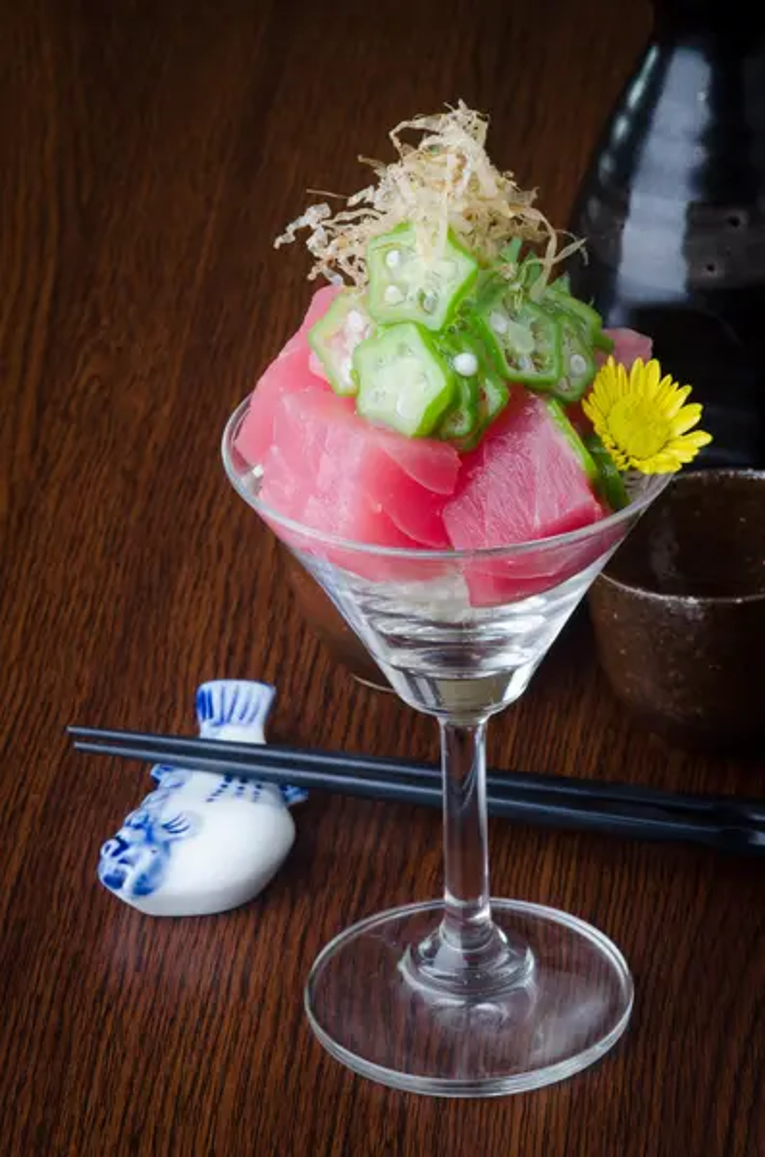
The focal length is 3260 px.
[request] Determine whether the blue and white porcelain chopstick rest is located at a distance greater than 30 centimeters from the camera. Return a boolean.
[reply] True
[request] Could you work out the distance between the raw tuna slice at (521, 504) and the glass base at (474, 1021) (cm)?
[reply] 12.9 centimeters
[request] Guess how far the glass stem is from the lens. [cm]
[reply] 67.7 centimeters
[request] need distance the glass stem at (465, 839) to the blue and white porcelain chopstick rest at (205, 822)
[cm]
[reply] 6.1 centimeters
